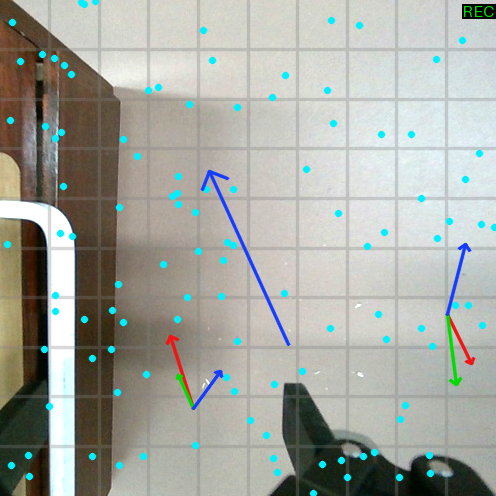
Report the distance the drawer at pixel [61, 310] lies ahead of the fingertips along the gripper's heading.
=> 0.6 cm
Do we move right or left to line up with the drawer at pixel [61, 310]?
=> left
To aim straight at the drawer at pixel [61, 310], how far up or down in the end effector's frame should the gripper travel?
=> 3.8 cm up
